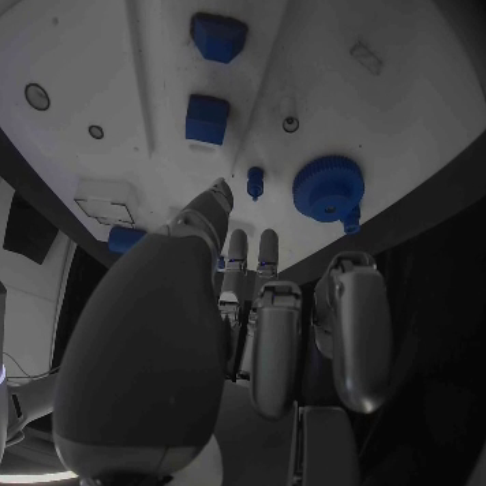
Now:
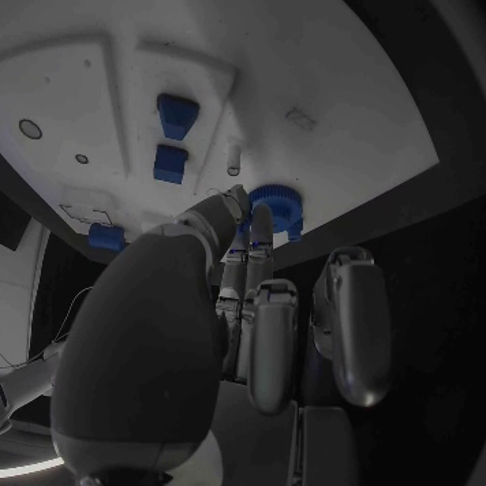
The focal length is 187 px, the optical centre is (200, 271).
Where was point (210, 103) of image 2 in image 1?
[262, 24]
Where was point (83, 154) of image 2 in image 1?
[98, 125]
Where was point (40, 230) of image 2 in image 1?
[66, 243]
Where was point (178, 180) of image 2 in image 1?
[218, 138]
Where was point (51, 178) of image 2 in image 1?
[64, 168]
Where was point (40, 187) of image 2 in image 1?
[54, 183]
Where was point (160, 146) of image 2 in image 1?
[193, 97]
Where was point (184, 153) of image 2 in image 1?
[225, 106]
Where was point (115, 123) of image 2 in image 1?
[135, 70]
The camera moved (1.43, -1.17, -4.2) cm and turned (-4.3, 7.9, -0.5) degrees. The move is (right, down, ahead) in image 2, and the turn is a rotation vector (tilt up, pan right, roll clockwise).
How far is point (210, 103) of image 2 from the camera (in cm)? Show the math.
Same point in image 1: (262, 24)
Lens distortion: too large to triangulate
Estimated depth ≈ 8.7 cm
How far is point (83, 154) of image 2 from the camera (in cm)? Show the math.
Same point in image 1: (98, 125)
Lens distortion: too large to triangulate
Estimated depth ≈ 13.1 cm
